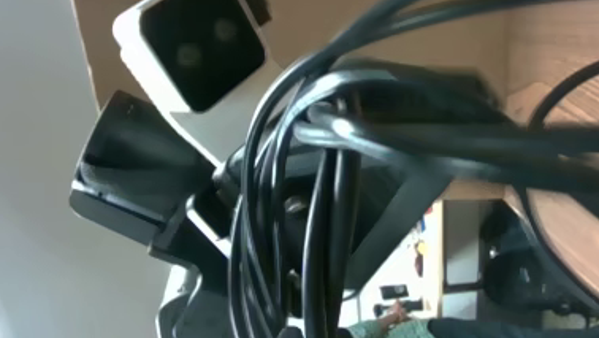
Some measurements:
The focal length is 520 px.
**Question:** Who is nearer to the camera, the surface at (68, 311) or the surface at (206, 311)?
Options: the surface at (206, 311) | the surface at (68, 311)
**Answer:** the surface at (206, 311)

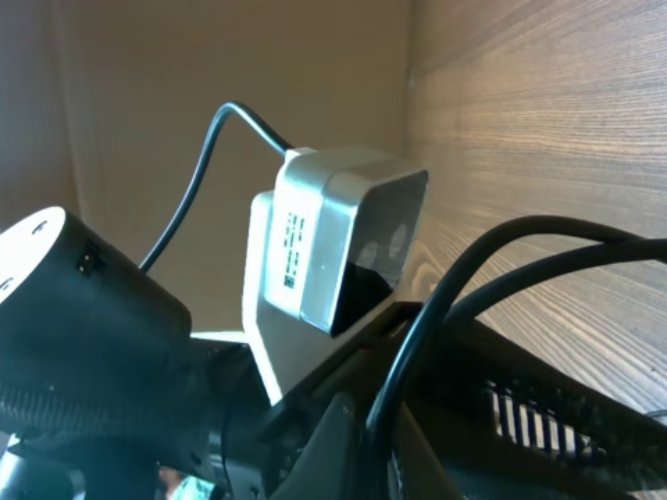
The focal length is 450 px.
**Question:** Who is nearer to the camera, the surface at (102, 204) or the surface at (295, 434)?
Options: the surface at (102, 204) | the surface at (295, 434)
**Answer:** the surface at (295, 434)

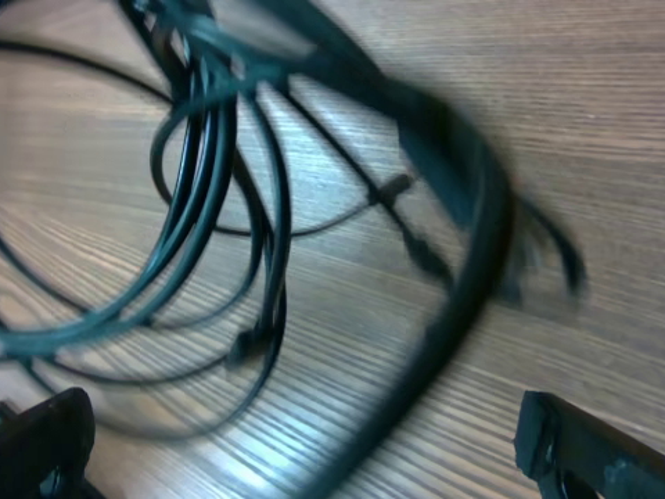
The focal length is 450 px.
**Question:** Who is nearer to the camera, the surface at (637, 198) or the surface at (611, 456)?
Options: the surface at (637, 198) | the surface at (611, 456)
**Answer:** the surface at (611, 456)

